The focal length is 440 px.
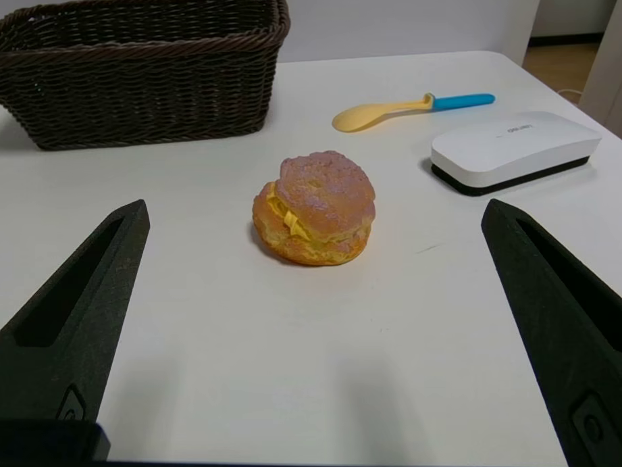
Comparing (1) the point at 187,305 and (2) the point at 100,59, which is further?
(2) the point at 100,59

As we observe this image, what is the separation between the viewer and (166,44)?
34.5 centimetres

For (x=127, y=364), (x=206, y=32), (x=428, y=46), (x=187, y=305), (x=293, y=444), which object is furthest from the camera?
(x=428, y=46)

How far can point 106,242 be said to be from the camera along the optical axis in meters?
0.103

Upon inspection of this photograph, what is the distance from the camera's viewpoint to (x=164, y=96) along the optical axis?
1.255 feet

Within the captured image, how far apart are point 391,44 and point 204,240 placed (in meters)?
0.442

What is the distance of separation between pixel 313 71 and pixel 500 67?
0.772 ft

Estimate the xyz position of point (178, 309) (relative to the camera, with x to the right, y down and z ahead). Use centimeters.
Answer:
(-7.7, 4.4, 25.0)

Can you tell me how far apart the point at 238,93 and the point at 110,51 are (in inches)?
4.35

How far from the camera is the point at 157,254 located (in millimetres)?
288

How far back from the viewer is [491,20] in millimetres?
604

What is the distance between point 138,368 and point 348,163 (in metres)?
0.172

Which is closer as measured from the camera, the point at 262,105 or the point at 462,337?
the point at 462,337

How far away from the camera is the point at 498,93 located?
0.502m

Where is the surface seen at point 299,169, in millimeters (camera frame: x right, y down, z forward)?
(-7, -39, 270)

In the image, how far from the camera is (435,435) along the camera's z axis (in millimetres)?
195

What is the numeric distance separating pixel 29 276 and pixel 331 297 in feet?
0.636

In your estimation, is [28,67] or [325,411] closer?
[325,411]

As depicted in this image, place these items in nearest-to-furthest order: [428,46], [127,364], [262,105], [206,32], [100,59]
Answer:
1. [127,364]
2. [100,59]
3. [262,105]
4. [206,32]
5. [428,46]

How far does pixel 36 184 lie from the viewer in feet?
1.180

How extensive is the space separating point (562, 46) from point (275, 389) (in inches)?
113.24

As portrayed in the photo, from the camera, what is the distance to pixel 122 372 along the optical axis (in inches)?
8.53

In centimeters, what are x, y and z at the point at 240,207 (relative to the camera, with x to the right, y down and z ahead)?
(-5.4, -2.0, 33.2)
